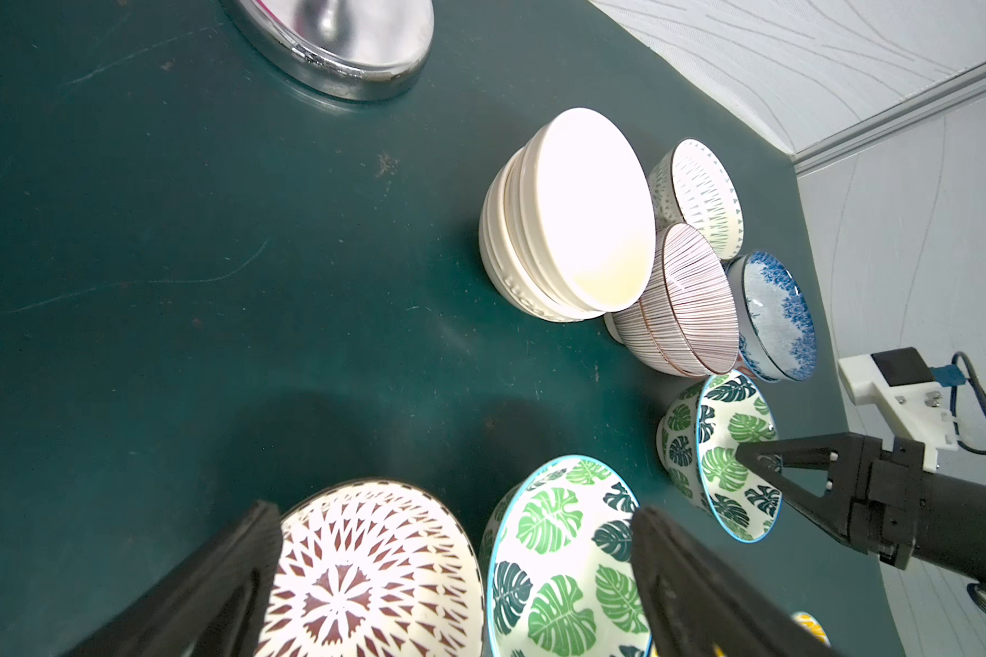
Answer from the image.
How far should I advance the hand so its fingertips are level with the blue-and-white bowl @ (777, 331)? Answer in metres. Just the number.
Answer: 0.257
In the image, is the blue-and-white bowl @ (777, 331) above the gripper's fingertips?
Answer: yes
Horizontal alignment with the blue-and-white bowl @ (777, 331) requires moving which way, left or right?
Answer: right
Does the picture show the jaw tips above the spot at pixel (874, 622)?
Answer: yes
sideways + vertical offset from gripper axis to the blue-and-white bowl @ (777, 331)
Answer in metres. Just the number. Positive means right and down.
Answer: 0.318, 0.086
